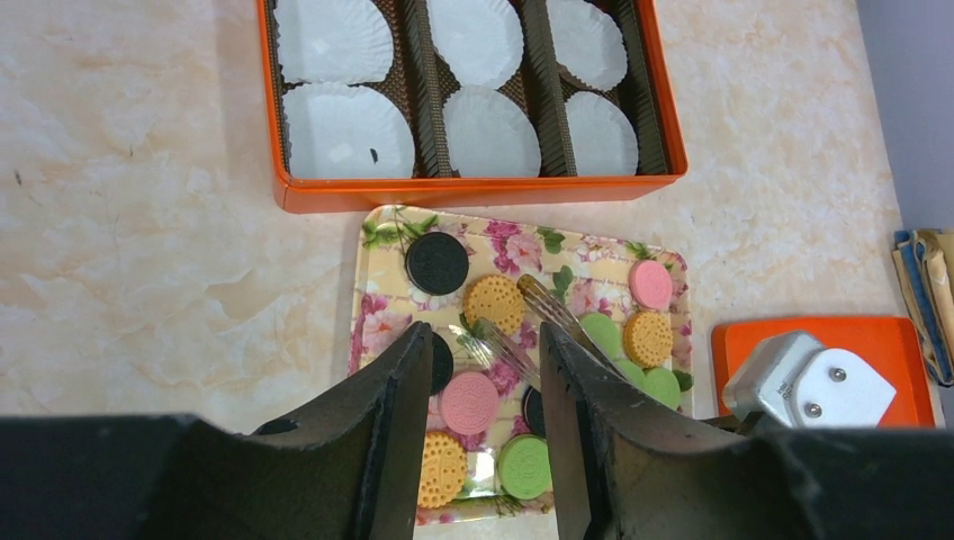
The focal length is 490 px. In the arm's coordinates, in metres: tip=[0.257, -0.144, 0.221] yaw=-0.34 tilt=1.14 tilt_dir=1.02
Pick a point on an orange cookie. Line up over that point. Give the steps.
Orange cookie: pixel (446, 456)
Where the gripper would land: (363, 358)
Error right in the image: about 0.057 m
Error up in the image: about -0.065 m
Image right, in the arm's axes = (cos(yaw), sin(yaw)) = (cos(-0.34), sin(-0.34)) = (0.943, -0.333)
Image up, in the arm's axes = (-sin(yaw), cos(yaw)) = (0.333, 0.943)
Move = error right * image right + error up * image up = 0.057 * (0.943, -0.333) + (-0.065) * (0.333, 0.943) = (0.032, -0.080) m
Goal = tip + move = (0.257, -0.144) + (0.032, -0.080) = (0.289, -0.224) m
Distance to move = sqrt(0.032^2 + (-0.080)^2) = 0.086 m
Already lined up (within 0.02 m)? 0.086 >= 0.02, so no
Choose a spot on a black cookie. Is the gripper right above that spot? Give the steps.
Black cookie: pixel (435, 261)
Where the gripper would land: (363, 358)
Error right in the image: about 0.046 m
Error up in the image: about 0.069 m
Image right, in the arm's axes = (cos(yaw), sin(yaw)) = (cos(-0.34), sin(-0.34)) = (0.943, -0.333)
Image up, in the arm's axes = (-sin(yaw), cos(yaw)) = (0.333, 0.943)
Move = error right * image right + error up * image up = 0.046 * (0.943, -0.333) + 0.069 * (0.333, 0.943) = (0.066, 0.050) m
Goal = tip + move = (0.257, -0.144) + (0.066, 0.050) = (0.323, -0.094) m
Distance to move = sqrt(0.066^2 + 0.050^2) = 0.083 m
Lined up (within 0.02 m)? 0.083 >= 0.02, so no
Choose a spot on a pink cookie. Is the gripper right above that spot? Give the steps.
Pink cookie: pixel (468, 396)
Where the gripper would land: (363, 358)
Error right in the image: about 0.074 m
Error up in the image: about -0.026 m
Image right, in the arm's axes = (cos(yaw), sin(yaw)) = (cos(-0.34), sin(-0.34)) = (0.943, -0.333)
Image up, in the arm's axes = (-sin(yaw), cos(yaw)) = (0.333, 0.943)
Move = error right * image right + error up * image up = 0.074 * (0.943, -0.333) + (-0.026) * (0.333, 0.943) = (0.061, -0.049) m
Goal = tip + move = (0.257, -0.144) + (0.061, -0.049) = (0.318, -0.193) m
Distance to move = sqrt(0.061^2 + (-0.049)^2) = 0.078 m
Lined up (within 0.02 m)? 0.078 >= 0.02, so no
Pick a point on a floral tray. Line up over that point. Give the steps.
Floral tray: pixel (581, 263)
Where the gripper would land: (363, 358)
Error right in the image: about 0.178 m
Error up in the image: about 0.083 m
Image right, in the arm's axes = (cos(yaw), sin(yaw)) = (cos(-0.34), sin(-0.34)) = (0.943, -0.333)
Image up, in the arm's axes = (-sin(yaw), cos(yaw)) = (0.333, 0.943)
Move = error right * image right + error up * image up = 0.178 * (0.943, -0.333) + 0.083 * (0.333, 0.943) = (0.195, 0.019) m
Goal = tip + move = (0.257, -0.144) + (0.195, 0.019) = (0.452, -0.125) m
Distance to move = sqrt(0.195^2 + 0.019^2) = 0.196 m
Already lined up (within 0.02 m)? 0.196 >= 0.02, so no
